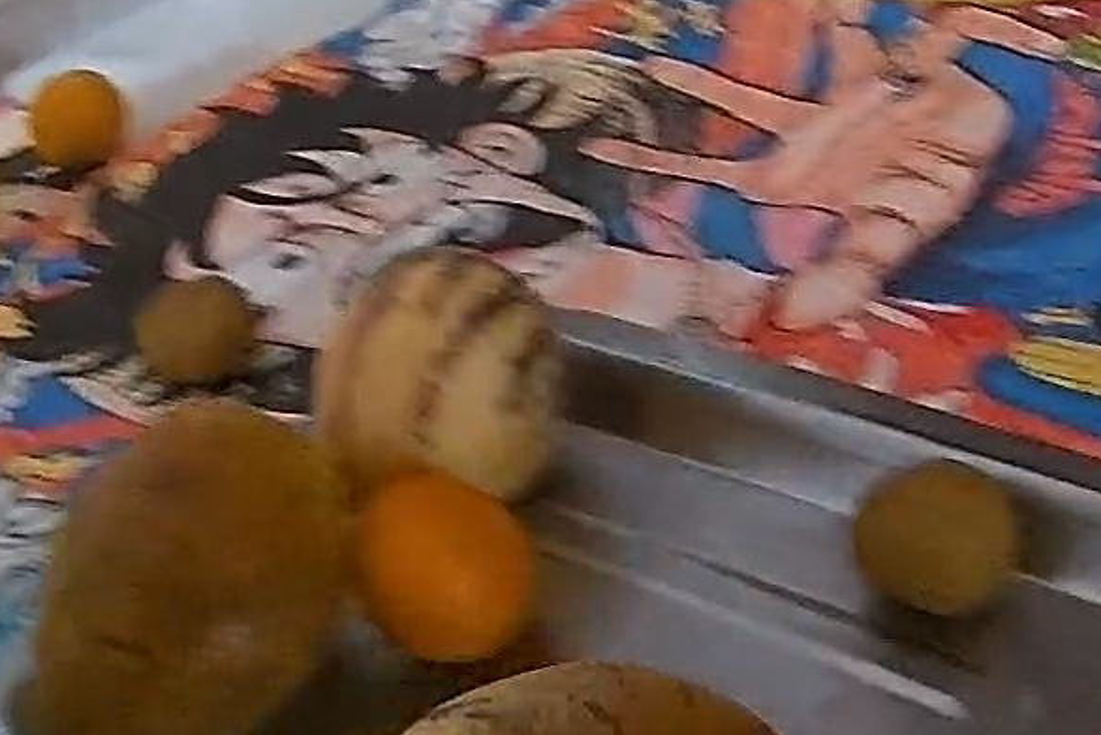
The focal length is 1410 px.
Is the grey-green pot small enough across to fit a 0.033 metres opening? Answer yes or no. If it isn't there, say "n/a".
n/a
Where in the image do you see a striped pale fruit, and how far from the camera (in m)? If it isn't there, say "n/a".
(438, 375), 0.247 metres
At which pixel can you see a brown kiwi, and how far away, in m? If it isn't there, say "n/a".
(198, 329), 0.318 metres
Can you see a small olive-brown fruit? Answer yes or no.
yes
